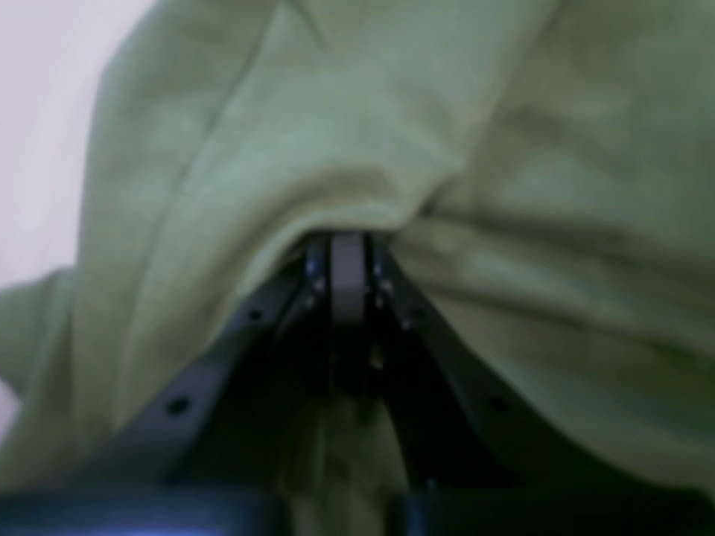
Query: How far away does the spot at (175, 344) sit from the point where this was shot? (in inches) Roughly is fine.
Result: Around 5 inches.
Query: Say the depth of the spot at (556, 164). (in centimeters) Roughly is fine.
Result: Around 13 centimeters.
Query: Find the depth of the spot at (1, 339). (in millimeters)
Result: Around 123 millimeters.
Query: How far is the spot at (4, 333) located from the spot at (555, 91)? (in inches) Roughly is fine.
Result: Around 7 inches.
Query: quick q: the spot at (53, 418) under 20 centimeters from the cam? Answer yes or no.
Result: Yes.
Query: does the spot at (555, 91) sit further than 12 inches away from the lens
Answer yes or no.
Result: No.
